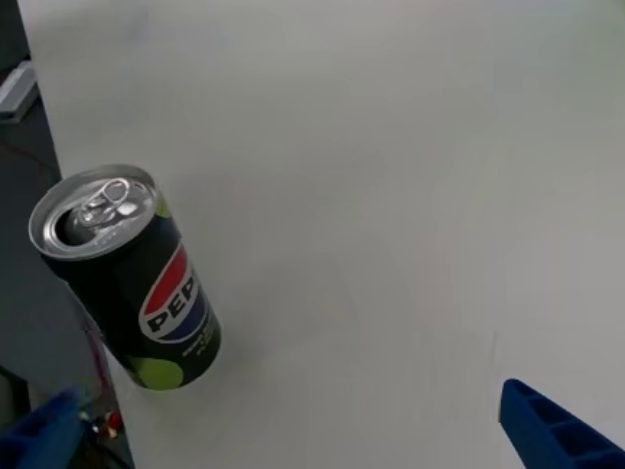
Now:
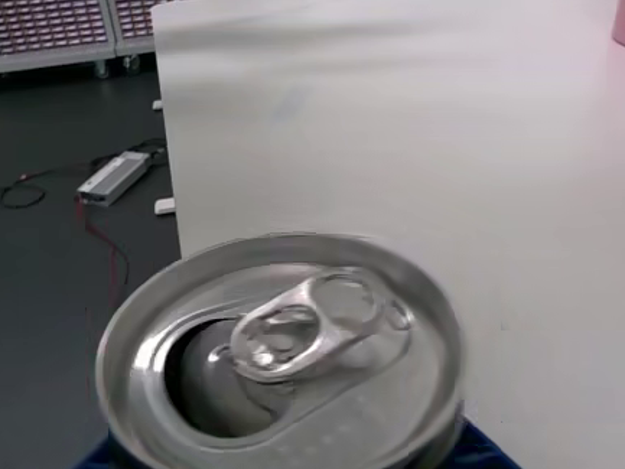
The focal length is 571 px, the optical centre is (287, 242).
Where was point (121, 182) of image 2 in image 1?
[26, 95]
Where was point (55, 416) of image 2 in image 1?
[22, 322]
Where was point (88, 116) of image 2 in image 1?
out of view
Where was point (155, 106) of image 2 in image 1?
hidden
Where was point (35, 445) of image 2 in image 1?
[11, 349]
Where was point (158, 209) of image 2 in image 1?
hidden
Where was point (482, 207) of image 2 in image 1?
[268, 96]
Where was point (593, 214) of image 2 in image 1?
[340, 89]
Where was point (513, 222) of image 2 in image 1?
[285, 105]
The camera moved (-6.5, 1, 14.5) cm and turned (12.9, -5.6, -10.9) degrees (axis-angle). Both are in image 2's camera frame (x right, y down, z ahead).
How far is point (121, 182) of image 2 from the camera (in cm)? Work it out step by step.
Same point in image 1: (26, 95)
Lens distortion: small
Without the rotation = (26, 95) rotated by (-12.9, 5.6, 10.9) degrees = (117, 191)
Shift in y = 191 - 182 = 9 px, too small to triangulate
Depth ≈ 213.7 cm
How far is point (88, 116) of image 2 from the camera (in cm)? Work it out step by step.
Same point in image 1: out of view, so can't triangulate
Depth ≈ 288.2 cm
